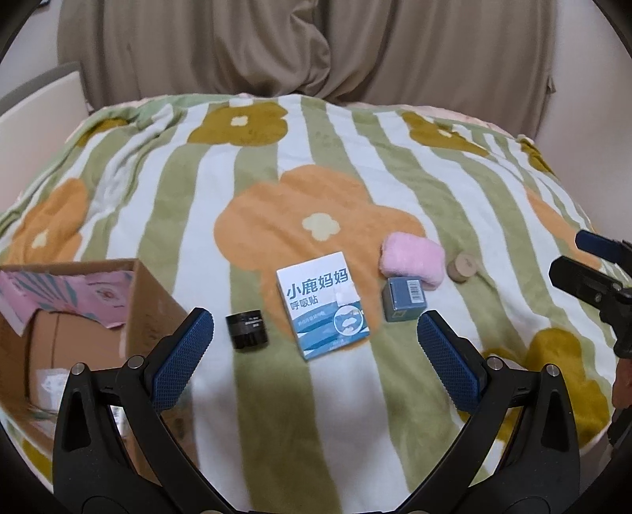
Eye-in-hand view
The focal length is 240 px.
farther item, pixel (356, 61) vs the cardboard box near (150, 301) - pixel (356, 61)
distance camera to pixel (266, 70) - 623 millimeters
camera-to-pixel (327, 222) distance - 306 millimeters
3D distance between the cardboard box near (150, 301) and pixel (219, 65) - 889 millimeters
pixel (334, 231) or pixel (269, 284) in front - pixel (269, 284)
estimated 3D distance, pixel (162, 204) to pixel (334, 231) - 273 millimeters
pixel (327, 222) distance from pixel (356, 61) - 638 millimeters
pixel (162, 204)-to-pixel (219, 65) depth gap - 332 millimeters
